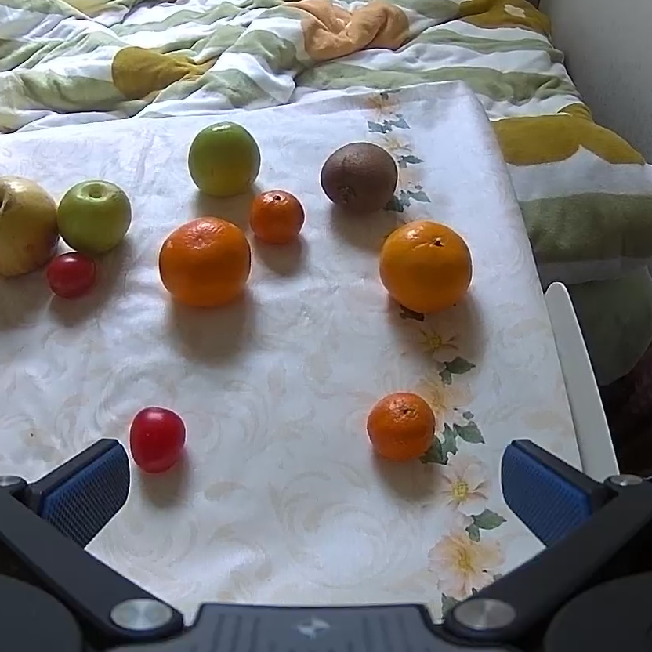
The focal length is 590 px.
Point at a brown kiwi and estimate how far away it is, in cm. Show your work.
Position in the image: (357, 177)
Endpoints: (326, 160), (393, 193)
Size in the image = sqrt((393 - 326)**2 + (193 - 160)**2) = 75 px
Real size ~ 5.1 cm
Depth = focal length * real size / size in the image = 590 * 5.1 / 75 = 40.1 cm
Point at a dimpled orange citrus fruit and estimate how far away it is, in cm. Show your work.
Position in the image: (427, 265)
Endpoints: (380, 277), (470, 255)
Size in the image = sqrt((470 - 380)**2 + (277 - 255)**2) = 93 px
Real size ~ 5.5 cm
Depth = focal length * real size / size in the image = 590 * 5.5 / 93 = 34.9 cm
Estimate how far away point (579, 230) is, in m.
0.578
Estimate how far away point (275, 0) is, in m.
0.980
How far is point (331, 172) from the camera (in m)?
0.390
